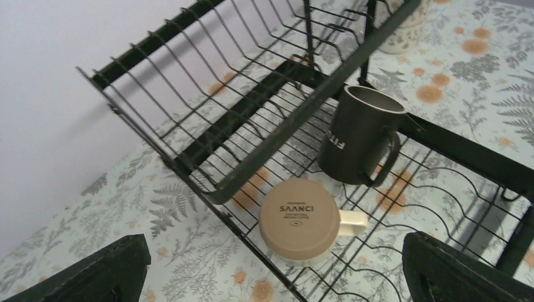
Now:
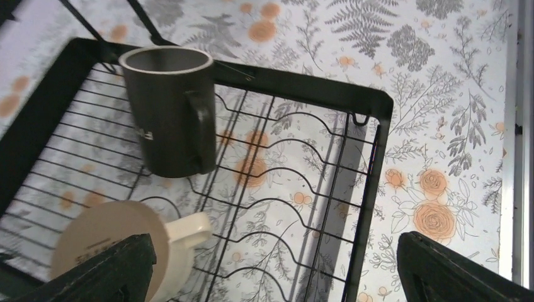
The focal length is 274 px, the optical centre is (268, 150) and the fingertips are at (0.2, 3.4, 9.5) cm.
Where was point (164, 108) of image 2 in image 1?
[363, 131]
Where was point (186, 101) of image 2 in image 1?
[383, 132]
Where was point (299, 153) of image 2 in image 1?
[439, 202]
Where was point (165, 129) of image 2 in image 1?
[354, 146]
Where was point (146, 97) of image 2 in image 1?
[354, 119]
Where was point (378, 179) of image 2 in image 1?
[523, 252]
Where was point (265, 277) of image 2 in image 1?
[383, 286]
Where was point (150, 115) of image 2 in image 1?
[351, 132]
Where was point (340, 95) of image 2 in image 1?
[497, 168]
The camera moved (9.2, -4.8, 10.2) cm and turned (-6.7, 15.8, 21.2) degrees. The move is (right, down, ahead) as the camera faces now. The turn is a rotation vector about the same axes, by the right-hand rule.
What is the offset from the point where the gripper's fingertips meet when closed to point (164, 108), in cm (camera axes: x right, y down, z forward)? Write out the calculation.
In image 1: (363, 131)
Lens distortion: small
Without the rotation = (363, 131) rotated by (6.7, -15.8, -21.2) degrees = (268, 82)
Parallax in x = 268 - 164 = 104 px
Pixels from centre = 268 - 268 = 0 px
Depth = (focal length * move right - pixels from centre * move ahead) / parallax = (274 * 9.2 - 0 * 10.2) / 104 = (2520.8 - 0) / 104 = 2520.8 / 104 = 24.2 cm
Right of the camera = (x - centre x) * depth / focal length = (164 - 268) * 24.2 / 274 = -9.2 cm
Down from the camera = (y - centre y) * depth / focal length = (108 - 150) * 24.2 / 274 = -3.7 cm
From the fingertips = (right, down, depth) - fingertips = (-9.2, -3.7, 24.2) - (0.2, 3.4, 9.5) = (-9.4, -7.1, 14.7) cm
Between the fingers? no
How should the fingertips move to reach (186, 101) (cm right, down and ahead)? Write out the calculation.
In image 1: (383, 132)
Lens distortion: small
Without the rotation = (383, 132) rotated by (6.7, -15.8, -21.2) degrees = (285, 77)
Parallax in x = 285 - 186 = 99 px
Pixels from centre = 285 - 268 = 17 px
Depth = (focal length * move right - pixels from centre * move ahead) / parallax = (274 * 9.2 - 17 * 10.2) / 99 = (2520.8 - 173.4) / 99 = 2347.4 / 99 = 23.7 cm
Right of the camera = (x - centre x) * depth / focal length = (186 - 268) * 23.7 / 274 = -7.1 cm
Down from the camera = (y - centre y) * depth / focal length = (101 - 150) * 23.7 / 274 = -4.2 cm
From the fingertips = (right, down, depth) - fingertips = (-7.1, -4.2, 23.7) - (0.2, 3.4, 9.5) = (-7.3, -7.6, 14.2) cm
Between the fingers? no
